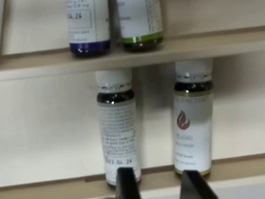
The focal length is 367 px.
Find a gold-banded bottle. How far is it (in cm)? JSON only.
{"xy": [194, 131], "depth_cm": 23.1}
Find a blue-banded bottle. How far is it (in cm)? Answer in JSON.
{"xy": [87, 6], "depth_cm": 19.6}
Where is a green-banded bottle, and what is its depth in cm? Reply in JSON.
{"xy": [141, 9], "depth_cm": 20.1}
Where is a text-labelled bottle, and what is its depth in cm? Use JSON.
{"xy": [119, 128], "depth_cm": 23.1}
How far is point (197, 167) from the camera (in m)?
0.244
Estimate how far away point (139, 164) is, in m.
0.253
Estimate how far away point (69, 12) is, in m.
0.202
